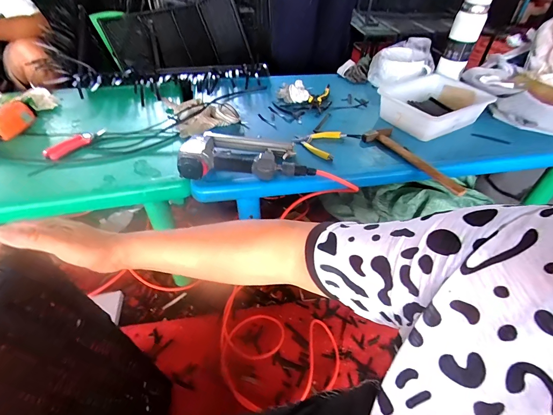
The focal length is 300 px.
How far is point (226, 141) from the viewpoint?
70.3 cm

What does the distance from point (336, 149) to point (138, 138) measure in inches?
19.79

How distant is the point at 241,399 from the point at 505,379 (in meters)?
0.746

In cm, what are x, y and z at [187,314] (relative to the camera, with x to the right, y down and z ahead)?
(-28.3, 33.8, 95.9)

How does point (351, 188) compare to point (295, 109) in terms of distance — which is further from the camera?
point (295, 109)

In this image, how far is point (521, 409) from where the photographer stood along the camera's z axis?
0.558 ft

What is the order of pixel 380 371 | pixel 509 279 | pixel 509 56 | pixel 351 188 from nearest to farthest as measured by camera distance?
pixel 509 279, pixel 351 188, pixel 380 371, pixel 509 56

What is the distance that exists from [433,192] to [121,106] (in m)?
1.113

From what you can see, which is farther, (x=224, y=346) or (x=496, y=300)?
(x=224, y=346)

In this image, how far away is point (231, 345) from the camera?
85.4 cm

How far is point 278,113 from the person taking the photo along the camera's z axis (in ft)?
2.827

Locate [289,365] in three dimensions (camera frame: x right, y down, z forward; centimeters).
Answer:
(3.8, 44.4, 84.8)

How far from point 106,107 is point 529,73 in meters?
1.287

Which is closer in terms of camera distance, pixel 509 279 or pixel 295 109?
pixel 509 279

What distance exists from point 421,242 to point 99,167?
69.1cm

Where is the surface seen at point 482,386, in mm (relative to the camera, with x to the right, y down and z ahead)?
(130, 112, 190)

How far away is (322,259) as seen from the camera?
0.972 feet

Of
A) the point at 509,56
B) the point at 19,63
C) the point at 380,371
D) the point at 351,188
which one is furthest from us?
the point at 19,63

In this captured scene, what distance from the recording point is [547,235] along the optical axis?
18.2 centimetres

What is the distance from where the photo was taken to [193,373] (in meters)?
0.824

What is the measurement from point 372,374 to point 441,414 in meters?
0.695

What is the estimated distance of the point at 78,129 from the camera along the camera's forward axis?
2.690 feet

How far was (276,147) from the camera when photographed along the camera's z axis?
69.7cm
